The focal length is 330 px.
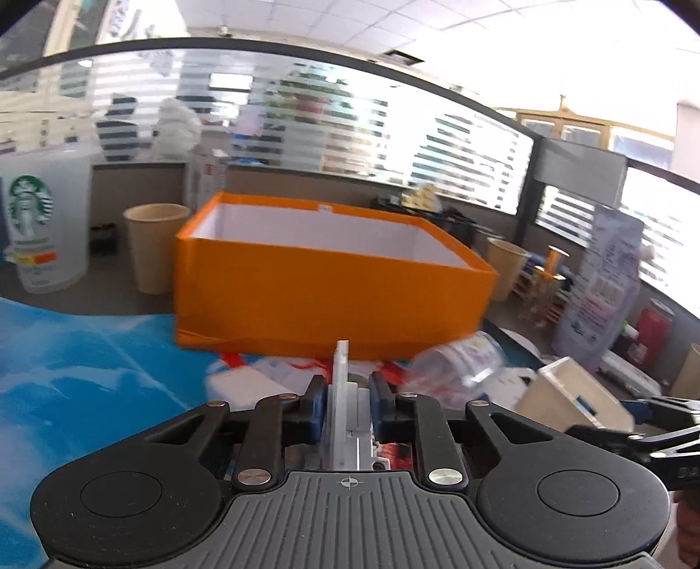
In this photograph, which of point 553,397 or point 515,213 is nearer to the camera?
point 553,397

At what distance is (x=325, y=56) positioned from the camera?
0.431 meters

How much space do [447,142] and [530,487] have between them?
2.127ft

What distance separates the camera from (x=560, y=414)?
0.552ft

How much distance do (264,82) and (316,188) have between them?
209mm

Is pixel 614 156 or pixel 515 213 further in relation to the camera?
pixel 515 213

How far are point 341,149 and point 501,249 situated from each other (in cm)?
31.9

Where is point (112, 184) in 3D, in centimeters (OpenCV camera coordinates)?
(-39.6, -19.5, 40.8)

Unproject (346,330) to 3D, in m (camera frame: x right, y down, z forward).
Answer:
(-0.004, 0.024, 0.282)

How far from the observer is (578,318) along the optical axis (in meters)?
0.356

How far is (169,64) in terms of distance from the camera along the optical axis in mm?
355

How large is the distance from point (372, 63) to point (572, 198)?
0.504 m

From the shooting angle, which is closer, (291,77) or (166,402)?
(166,402)

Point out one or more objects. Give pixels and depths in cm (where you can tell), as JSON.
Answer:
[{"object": "printed label", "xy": [460, 363], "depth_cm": 23.2}, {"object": "blue printed desk mat", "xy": [66, 372]}, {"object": "white plastic wall socket module", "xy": [344, 394], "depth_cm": 12.1}]

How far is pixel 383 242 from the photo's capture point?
0.462 m

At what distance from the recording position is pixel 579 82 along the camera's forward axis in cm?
251.9

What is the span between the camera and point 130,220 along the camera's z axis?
280 millimetres

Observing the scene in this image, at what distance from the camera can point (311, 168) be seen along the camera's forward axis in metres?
0.526
